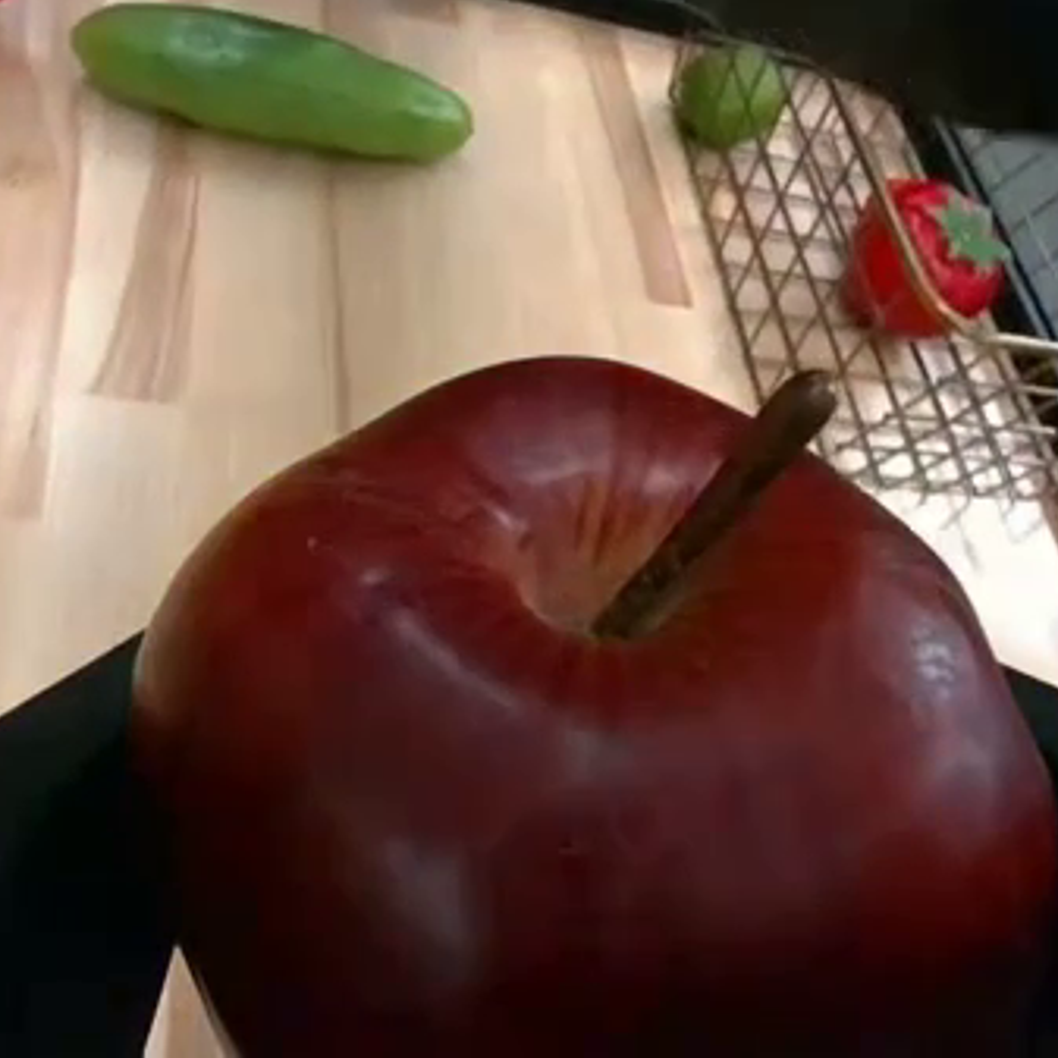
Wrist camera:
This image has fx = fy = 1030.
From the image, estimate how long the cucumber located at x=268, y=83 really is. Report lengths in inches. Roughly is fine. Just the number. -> 7
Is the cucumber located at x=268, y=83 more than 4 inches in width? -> no
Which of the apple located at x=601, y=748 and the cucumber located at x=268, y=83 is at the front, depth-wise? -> apple
